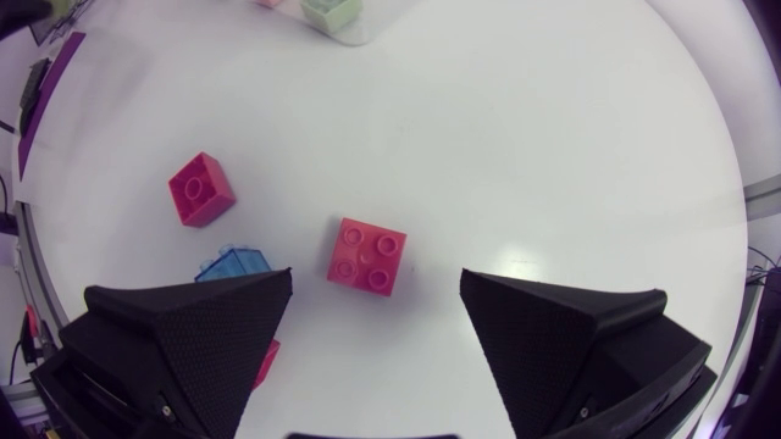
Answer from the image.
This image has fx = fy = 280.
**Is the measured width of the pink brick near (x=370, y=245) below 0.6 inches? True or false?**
False.

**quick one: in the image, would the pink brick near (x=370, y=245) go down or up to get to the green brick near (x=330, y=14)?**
Up.

